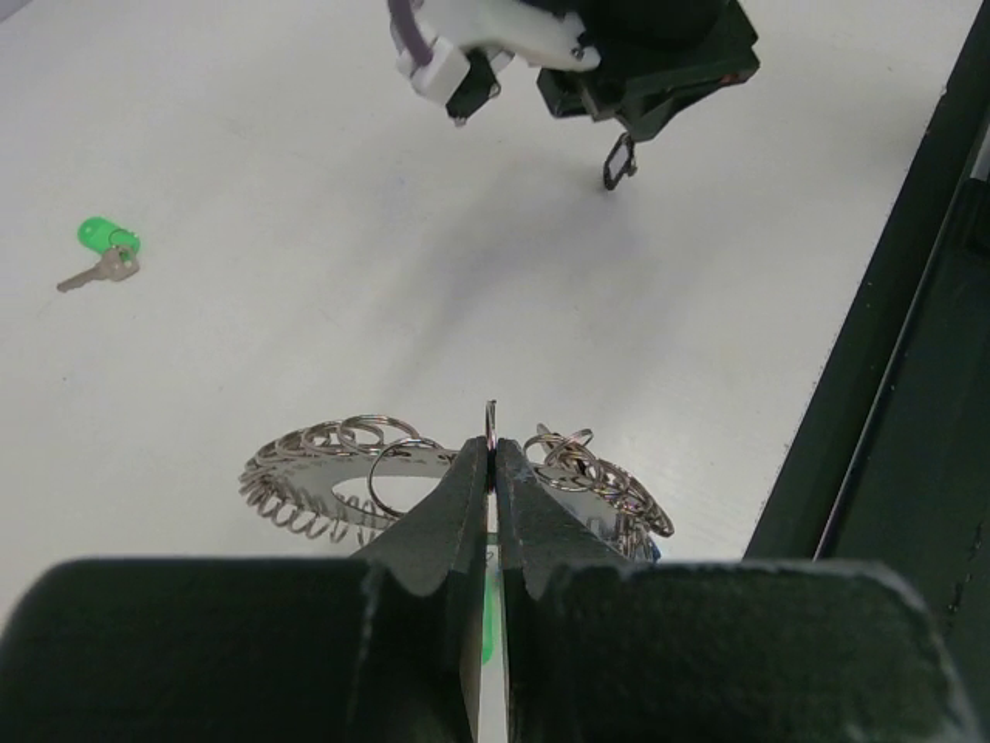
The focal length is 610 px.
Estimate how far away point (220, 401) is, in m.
0.360
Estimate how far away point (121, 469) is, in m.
0.344
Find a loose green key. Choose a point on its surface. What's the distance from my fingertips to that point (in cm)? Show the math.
Where the fingertips would meet: pixel (491, 451), depth ≈ 14.9 cm
Loose green key: pixel (105, 240), depth ≈ 40.6 cm
Forward = object depth − fingertip depth = 40.6 − 14.9 = 25.7 cm
Right of the fingertips ≈ -26.4 cm
Down from the fingertips ≈ -11.2 cm
Total distance = √(forward² + right² + down²) = √(25.7² + (-26.4)² + (-11.2)²) = 38.5 cm
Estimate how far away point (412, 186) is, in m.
0.425
